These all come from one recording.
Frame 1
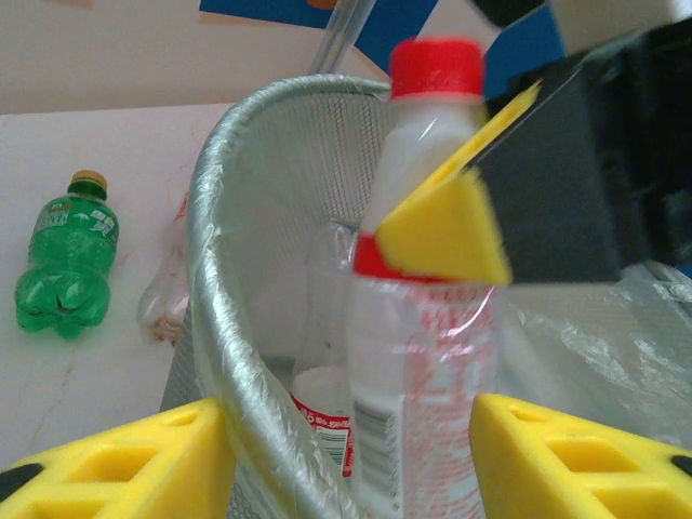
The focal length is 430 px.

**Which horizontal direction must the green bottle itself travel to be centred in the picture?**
Right.

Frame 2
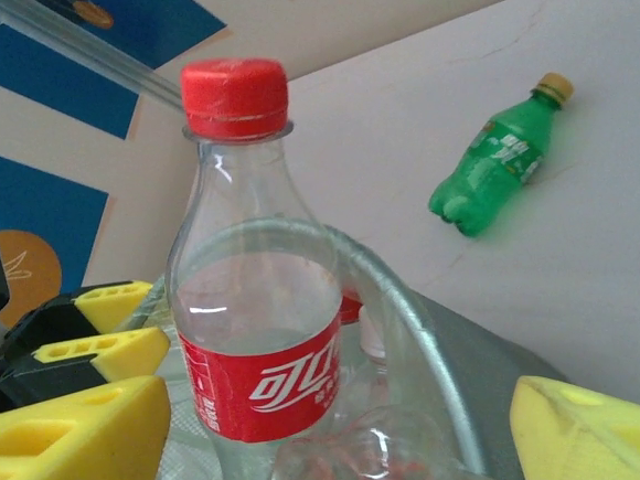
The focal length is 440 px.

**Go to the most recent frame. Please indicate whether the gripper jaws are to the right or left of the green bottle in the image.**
Left.

